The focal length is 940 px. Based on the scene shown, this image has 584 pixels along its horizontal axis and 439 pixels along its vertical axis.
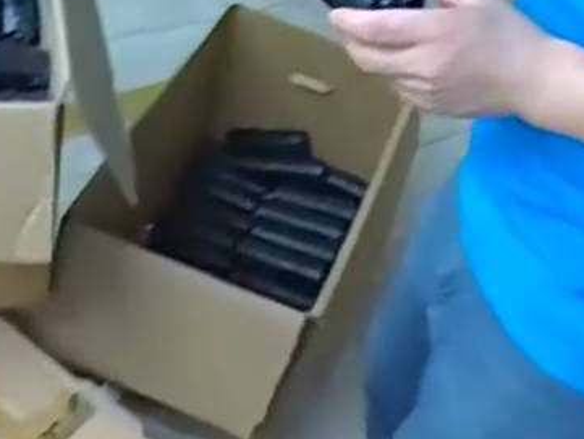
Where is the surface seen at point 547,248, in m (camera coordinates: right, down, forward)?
(0.193, 0.021, 0.726)

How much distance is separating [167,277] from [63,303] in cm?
14.8

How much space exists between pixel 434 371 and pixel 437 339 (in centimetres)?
3.2

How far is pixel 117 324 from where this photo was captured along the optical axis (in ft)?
4.136

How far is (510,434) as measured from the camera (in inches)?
31.30

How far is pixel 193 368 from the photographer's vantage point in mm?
1252

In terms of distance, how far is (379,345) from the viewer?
1144 millimetres

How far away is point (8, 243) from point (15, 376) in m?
0.214

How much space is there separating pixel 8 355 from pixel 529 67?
0.756m

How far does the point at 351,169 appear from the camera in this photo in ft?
6.051

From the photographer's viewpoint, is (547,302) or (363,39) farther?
(547,302)

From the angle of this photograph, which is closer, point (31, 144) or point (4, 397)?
point (31, 144)

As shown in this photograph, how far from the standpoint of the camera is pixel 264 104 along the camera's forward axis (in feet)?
6.206

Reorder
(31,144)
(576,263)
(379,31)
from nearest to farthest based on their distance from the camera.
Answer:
(379,31), (576,263), (31,144)

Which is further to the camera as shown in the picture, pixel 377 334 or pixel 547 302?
pixel 377 334

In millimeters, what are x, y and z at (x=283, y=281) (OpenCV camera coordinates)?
(-17, 110, 1702)

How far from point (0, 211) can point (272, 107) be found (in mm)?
995

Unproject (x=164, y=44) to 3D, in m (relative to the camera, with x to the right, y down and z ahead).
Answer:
(-0.350, -0.477, 2.516)

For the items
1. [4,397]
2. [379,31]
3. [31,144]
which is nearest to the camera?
[379,31]

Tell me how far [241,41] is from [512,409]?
1.192 m

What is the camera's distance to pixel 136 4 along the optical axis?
2493mm

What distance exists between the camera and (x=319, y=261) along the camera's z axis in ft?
5.482

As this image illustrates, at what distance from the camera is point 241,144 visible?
6.414 ft
